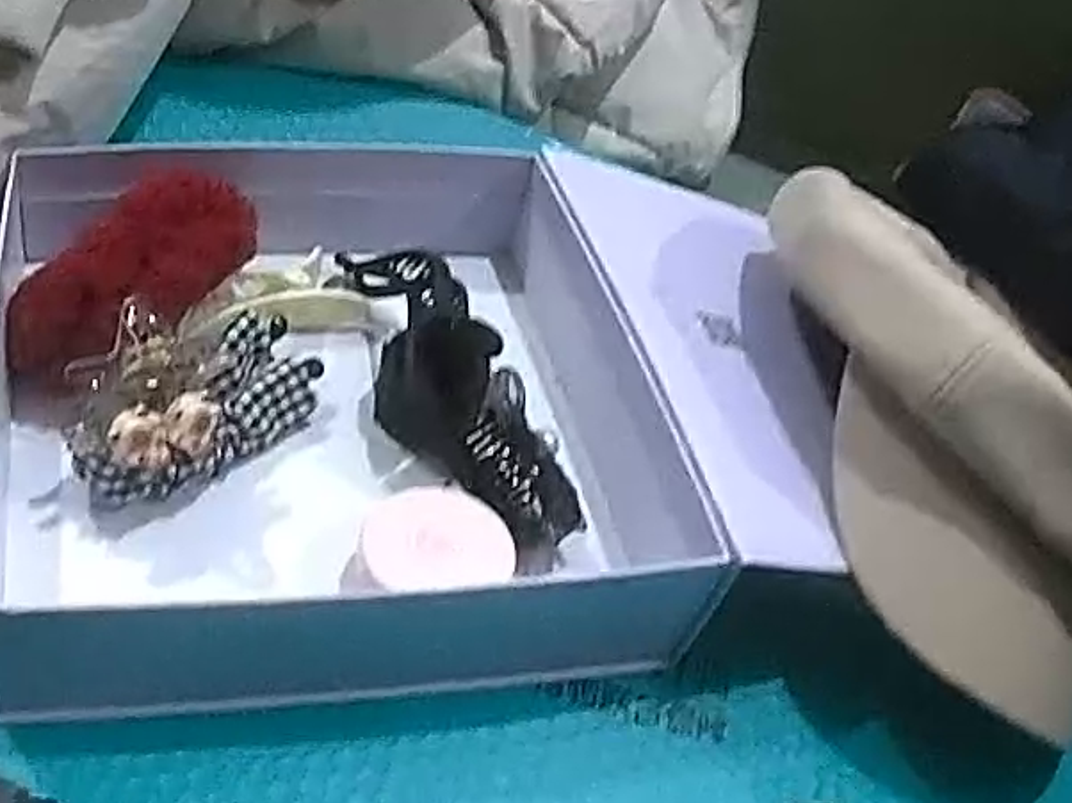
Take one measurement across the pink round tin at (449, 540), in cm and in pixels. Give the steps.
Physical size ≈ 5.2 cm
Endpoints: (357, 540), (513, 540)
Size in pixels = 513 - 357 = 156 px
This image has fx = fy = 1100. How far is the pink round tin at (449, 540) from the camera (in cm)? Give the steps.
Distance = focal length * physical size / size in pixels = 1100 * 5.2 / 156 = 36.7 cm
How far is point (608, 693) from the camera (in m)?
0.360
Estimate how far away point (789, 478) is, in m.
0.363
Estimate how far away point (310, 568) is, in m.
0.370
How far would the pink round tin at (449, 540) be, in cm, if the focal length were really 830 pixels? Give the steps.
Distance = focal length * physical size / size in pixels = 830 * 5.2 / 156 = 27.7 cm
